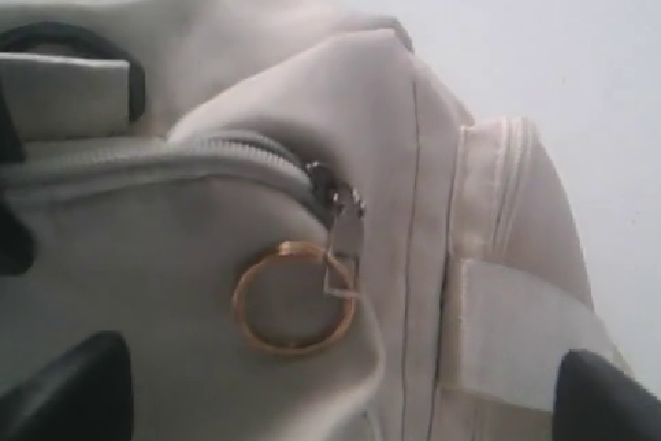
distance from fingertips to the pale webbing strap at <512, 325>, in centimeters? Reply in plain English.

The gap is 8.9 cm.

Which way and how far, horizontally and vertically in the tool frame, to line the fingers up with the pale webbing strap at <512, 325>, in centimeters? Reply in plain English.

Move 4.9 cm right and 2.7 cm down.

